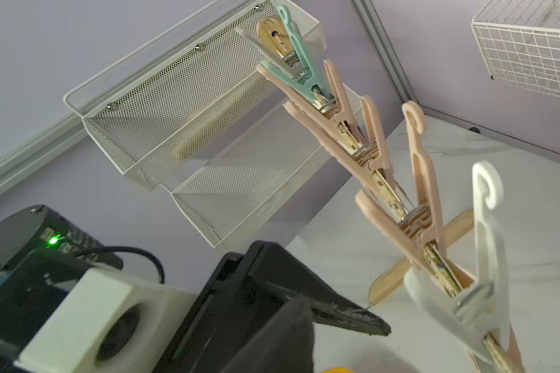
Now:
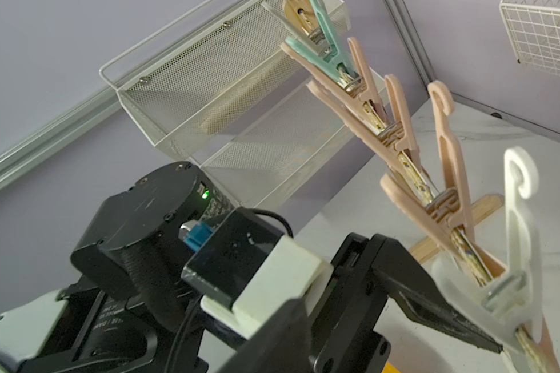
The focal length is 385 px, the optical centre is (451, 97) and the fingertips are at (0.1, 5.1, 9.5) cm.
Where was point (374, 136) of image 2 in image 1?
[349, 156]
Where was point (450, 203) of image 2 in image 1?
[422, 219]
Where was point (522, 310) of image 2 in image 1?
[490, 318]
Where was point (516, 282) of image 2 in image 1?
[484, 291]
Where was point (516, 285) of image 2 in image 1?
[484, 294]
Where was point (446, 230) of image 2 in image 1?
[419, 246]
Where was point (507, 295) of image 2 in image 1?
[476, 304]
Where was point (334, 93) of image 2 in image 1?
[309, 114]
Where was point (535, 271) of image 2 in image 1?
[502, 280]
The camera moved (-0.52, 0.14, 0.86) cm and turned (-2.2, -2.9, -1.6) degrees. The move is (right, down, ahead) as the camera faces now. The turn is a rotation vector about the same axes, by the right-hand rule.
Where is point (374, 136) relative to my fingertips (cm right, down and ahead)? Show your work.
In image 1: (349, 156)
Lens distortion: small
With the camera's turn undone = (349, 156) rotated by (2.2, 2.9, 1.6) degrees = (369, 138)
Parallax in x = 369 − 374 = -5 px, too small to triangulate
Estimated depth ≈ 21.8 cm
Right of the camera = (x − centre x) × depth / focal length = (374 − 451) × 21.8 / 385 = -4.4 cm
Down from the camera = (y − centre y) × depth / focal length = (136 − 97) × 21.8 / 385 = 2.2 cm
Offset = (right, down, depth) − fingertips = (-4.4, 2.2, 21.8) − (0.1, 5.1, 9.5) = (-4.5, -2.9, 12.3) cm
Between the fingers? no
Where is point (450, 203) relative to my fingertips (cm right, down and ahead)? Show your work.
In image 1: (422, 219)
Lens distortion: small
With the camera's turn undone = (422, 219) rotated by (2.2, 2.9, 1.6) degrees = (439, 202)
Parallax in x = 439 − 450 = -11 px
Pixels from centre = 439 − 451 = -12 px
Depth = (focal length × move right − pixels from centre × move ahead) / parallax = (385 × (-0.52) − (-12) × 0.86) / (-11) = (-200.2 − (-10.32)) / (-11) = -189.88 / (-11) = 17.3 cm
Right of the camera ≈ -0.1 cm
Down from the camera ≈ 4.5 cm
Offset = (right, down, depth) − fingertips = (-0.1, 4.5, 17.3) − (0.1, 5.1, 9.5) = (-0.2, -0.6, 7.8) cm
Between the fingers? no
